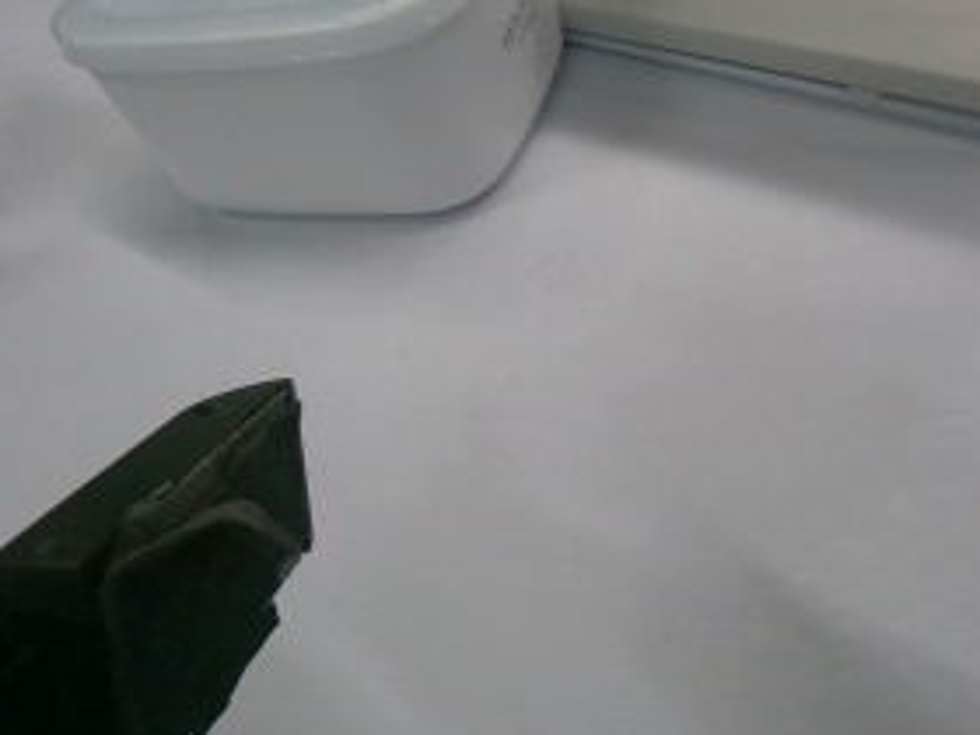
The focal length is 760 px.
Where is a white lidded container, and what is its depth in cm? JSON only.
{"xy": [320, 75], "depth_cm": 18.4}
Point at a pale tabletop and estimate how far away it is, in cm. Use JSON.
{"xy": [677, 344], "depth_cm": 17.9}
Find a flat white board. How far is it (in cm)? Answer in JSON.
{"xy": [873, 15], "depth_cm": 22.6}
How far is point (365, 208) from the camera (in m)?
0.223
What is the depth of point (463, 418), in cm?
17.7
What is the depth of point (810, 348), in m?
0.172
